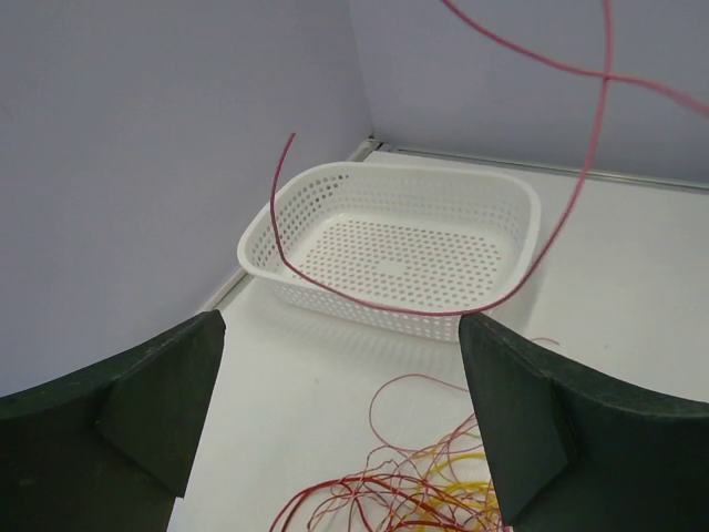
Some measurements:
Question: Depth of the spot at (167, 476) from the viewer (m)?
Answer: 0.107 metres

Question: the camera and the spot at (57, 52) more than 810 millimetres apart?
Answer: No

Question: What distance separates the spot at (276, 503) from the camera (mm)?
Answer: 407 millimetres

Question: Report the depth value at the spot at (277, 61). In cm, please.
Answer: 62.9 centimetres

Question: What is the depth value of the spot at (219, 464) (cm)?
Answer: 44.6 centimetres

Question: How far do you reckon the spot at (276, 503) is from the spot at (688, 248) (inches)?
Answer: 21.4 inches

